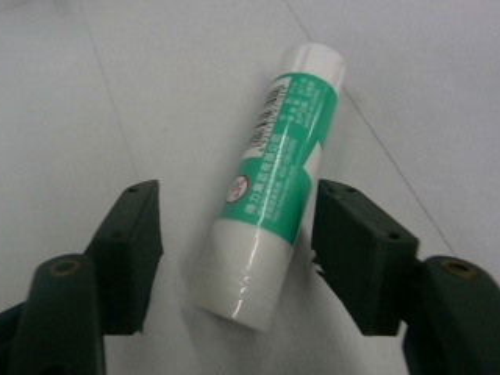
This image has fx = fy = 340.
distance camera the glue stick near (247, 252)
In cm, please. The glue stick near (247, 252) sits 9.3 cm from the camera.
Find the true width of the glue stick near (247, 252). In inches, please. Edge to edge, the glue stick near (247, 252) spans 0.9 in.
